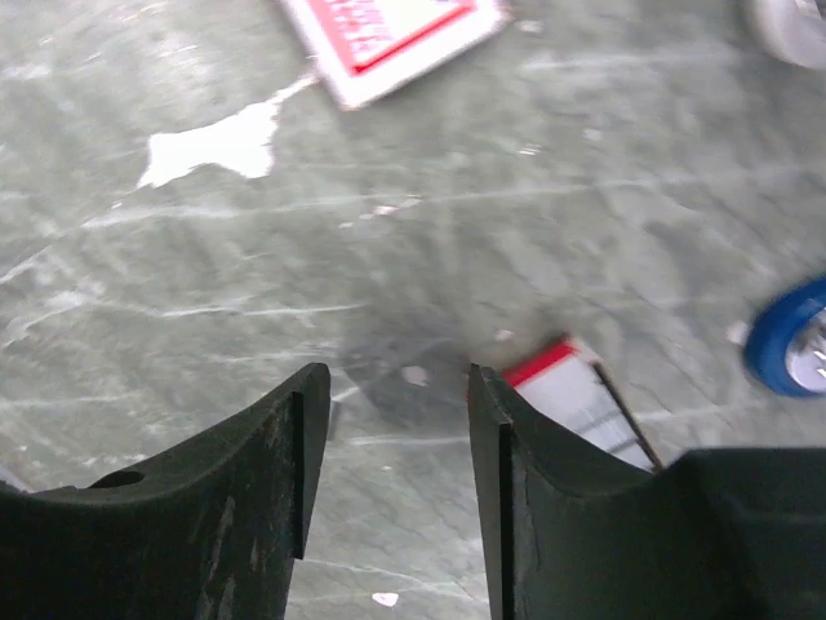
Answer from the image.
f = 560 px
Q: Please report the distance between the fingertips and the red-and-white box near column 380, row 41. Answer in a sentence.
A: The red-and-white box near column 380, row 41 is 0.081m away.
